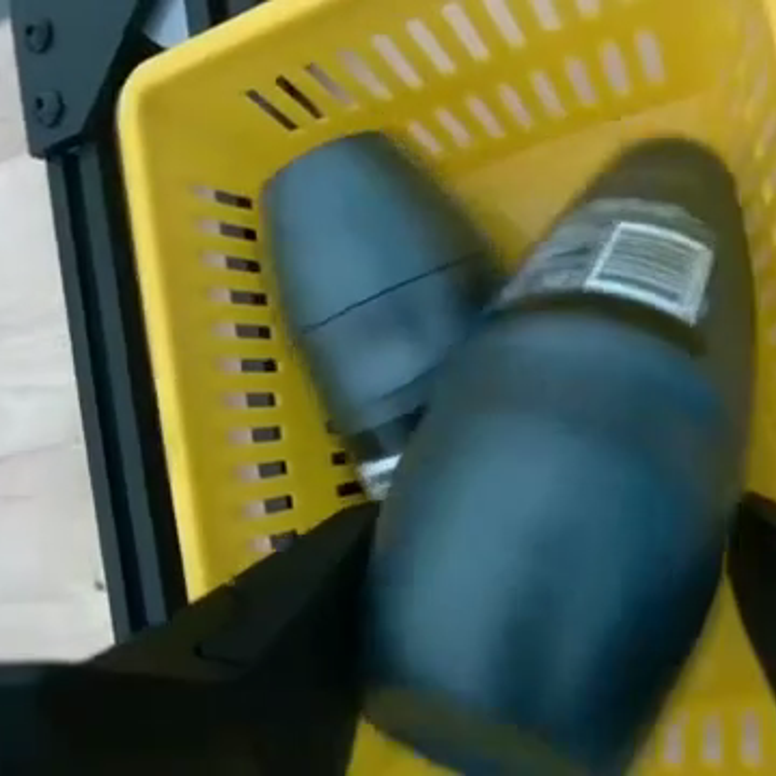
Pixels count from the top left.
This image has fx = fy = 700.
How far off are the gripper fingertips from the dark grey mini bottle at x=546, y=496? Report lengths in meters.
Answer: Approximately 0.035 m.
